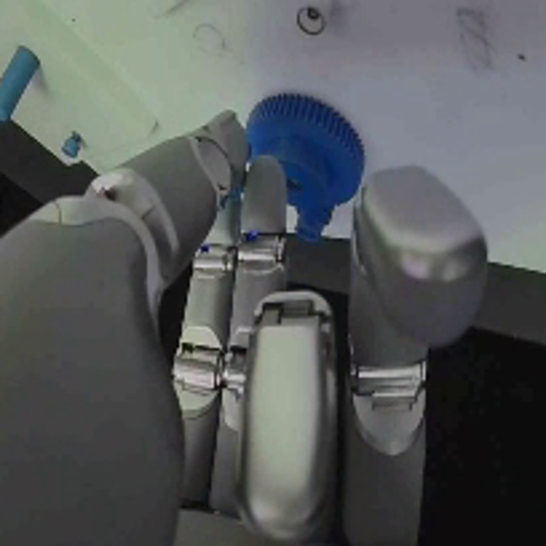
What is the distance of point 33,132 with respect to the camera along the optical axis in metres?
0.275

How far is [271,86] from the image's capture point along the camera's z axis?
0.564ft

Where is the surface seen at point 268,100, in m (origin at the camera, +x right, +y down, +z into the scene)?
(0.001, -0.068, 0.176)

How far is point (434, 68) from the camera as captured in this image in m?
0.128

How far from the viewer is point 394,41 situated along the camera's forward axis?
0.414 ft

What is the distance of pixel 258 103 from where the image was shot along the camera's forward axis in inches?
7.19

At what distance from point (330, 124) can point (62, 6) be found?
14.7 cm

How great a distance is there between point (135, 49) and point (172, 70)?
0.89 inches

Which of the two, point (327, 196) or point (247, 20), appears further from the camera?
point (327, 196)

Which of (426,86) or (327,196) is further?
(327,196)

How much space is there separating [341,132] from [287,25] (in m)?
0.050

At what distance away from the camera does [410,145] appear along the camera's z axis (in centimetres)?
16.8

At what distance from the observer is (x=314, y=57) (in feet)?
0.483

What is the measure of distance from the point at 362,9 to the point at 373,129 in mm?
56

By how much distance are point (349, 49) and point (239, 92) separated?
0.215ft

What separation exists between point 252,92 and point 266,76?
15mm

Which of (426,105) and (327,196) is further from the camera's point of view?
(327,196)

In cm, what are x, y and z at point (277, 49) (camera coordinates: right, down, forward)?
(0.6, -7.7, 15.1)

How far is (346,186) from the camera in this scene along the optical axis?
19.9cm

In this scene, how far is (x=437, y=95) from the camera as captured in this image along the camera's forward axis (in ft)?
0.454

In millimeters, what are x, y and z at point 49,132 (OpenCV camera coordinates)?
(-186, -103, 264)
